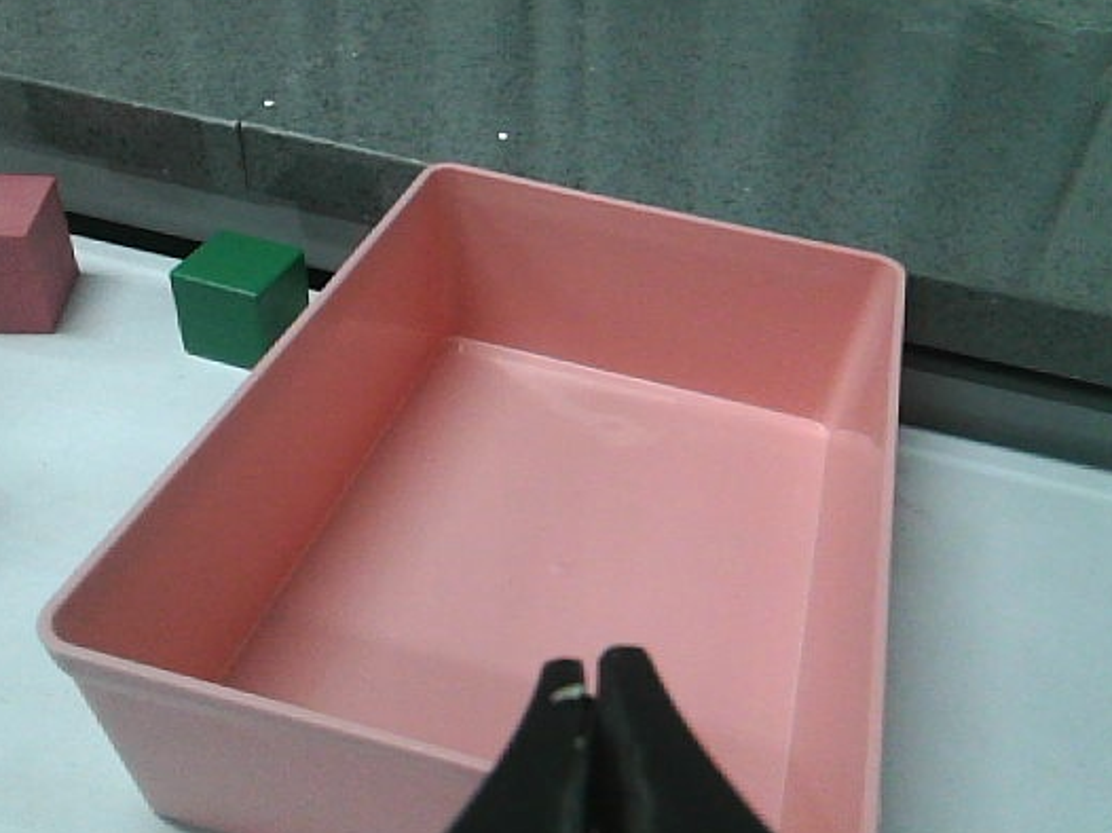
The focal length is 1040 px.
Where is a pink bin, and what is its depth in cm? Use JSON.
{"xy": [565, 421], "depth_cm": 53.9}
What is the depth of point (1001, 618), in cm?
47.5
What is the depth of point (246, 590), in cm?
40.8
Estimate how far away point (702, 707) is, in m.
0.416
